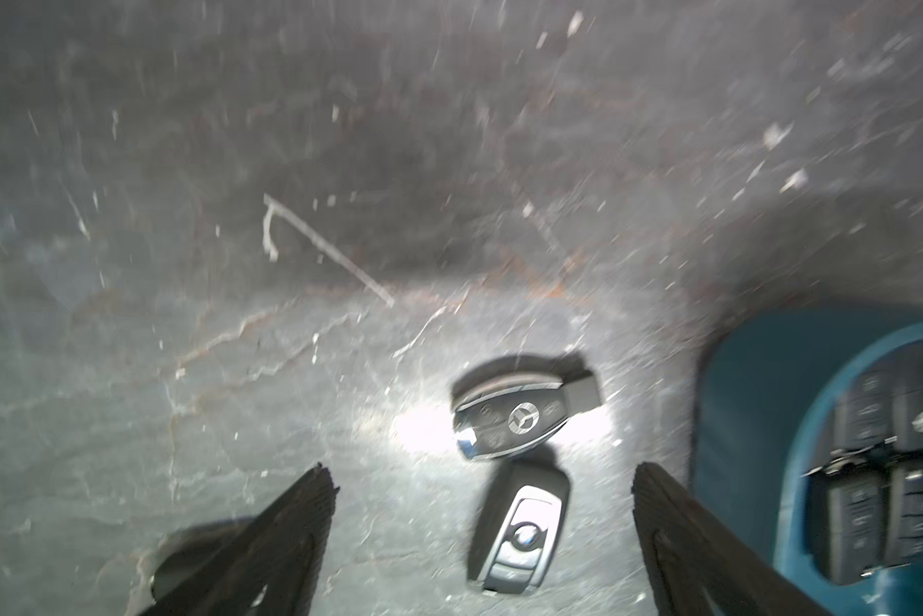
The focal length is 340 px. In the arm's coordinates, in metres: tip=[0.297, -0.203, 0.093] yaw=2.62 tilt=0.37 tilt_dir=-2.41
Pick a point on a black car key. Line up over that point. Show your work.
Black car key: at (509, 414)
Where the gripper would land: (465, 389)
Offset right in the image ≈ 0.020 m
Offset up in the image ≈ -0.009 m
Image right, in the arm's axes = (cos(yaw), sin(yaw)) = (cos(2.62), sin(2.62)) = (-0.867, 0.498)
Image up, in the arm's axes = (-sin(yaw), cos(yaw)) = (-0.498, -0.867)
Move = offset right · image right + offset up · image up = 0.020 · (-0.867, 0.498) + (-0.009) · (-0.498, -0.867) = (-0.013, 0.018) m
New position = tip + move = (0.297, -0.203) + (-0.013, 0.018) = (0.284, -0.185) m
Distance to move = √((-0.013)² + 0.018²) = 0.022 m
Lined up to begin with (within 0.02 m)? 0.022 ≥ 0.02, so no
